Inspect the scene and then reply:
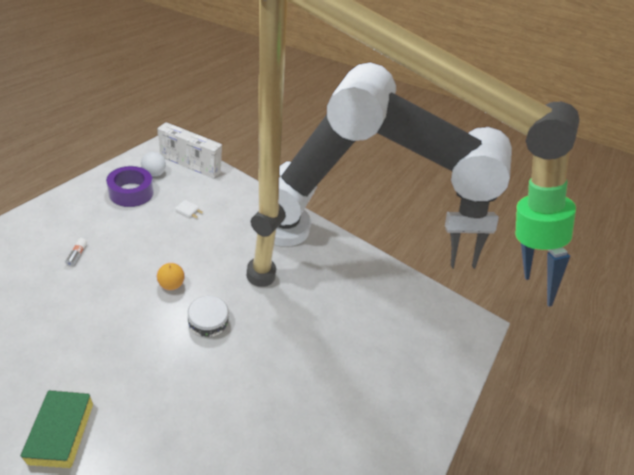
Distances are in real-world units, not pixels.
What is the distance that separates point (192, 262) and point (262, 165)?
35.2 cm

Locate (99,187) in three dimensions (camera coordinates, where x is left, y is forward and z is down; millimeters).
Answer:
(575, 1181, -133)

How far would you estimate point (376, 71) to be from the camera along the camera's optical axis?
0.886 m

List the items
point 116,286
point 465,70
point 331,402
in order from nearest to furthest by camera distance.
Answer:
point 465,70
point 331,402
point 116,286

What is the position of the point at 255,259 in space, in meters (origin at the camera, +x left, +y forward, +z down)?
(0.136, 1.006, 0.049)

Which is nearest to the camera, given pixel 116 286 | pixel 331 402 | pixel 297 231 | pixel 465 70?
pixel 465 70

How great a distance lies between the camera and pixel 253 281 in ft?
3.369

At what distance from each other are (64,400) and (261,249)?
0.454 m

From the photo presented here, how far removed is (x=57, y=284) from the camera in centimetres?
94.9

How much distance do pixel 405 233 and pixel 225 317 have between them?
1544 millimetres

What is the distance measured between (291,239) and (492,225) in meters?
0.457

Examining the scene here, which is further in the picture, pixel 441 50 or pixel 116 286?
pixel 116 286

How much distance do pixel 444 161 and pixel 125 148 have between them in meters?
2.002

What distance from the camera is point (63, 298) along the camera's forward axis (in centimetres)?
92.8

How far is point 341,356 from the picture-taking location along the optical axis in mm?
950

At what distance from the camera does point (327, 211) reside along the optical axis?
234.3cm

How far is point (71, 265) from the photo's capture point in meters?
0.983

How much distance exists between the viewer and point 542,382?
72.53 inches

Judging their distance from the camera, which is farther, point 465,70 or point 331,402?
point 331,402

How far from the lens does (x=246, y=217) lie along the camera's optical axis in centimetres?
119.6

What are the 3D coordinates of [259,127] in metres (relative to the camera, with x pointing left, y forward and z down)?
(0.098, 0.786, -0.189)

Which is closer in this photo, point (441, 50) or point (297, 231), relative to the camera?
point (441, 50)

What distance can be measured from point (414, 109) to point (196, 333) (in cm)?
61.5
